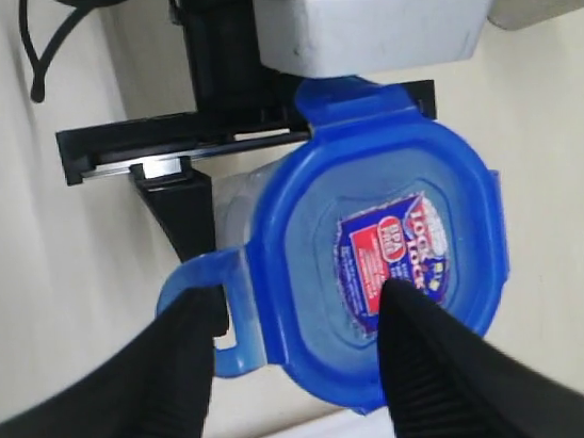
The depth of the surface at (76, 11) is 29 cm.
In this image, the depth of the blue lid at (361, 221) is roughly 16 cm.
The estimated depth of the surface at (268, 112) from the camera is 20 cm.
From the viewpoint of this photo, the surface at (480, 99) is 42 cm away.
In camera coordinates, the surface at (48, 418) has a depth of 6 cm.
